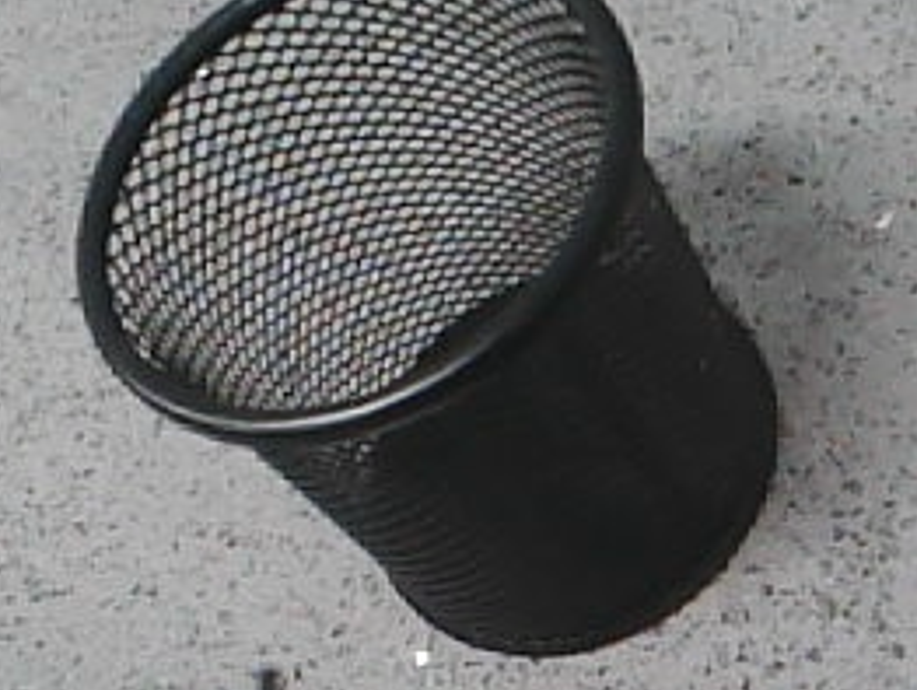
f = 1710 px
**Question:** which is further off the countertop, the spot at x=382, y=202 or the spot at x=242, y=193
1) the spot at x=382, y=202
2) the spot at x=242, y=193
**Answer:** 2

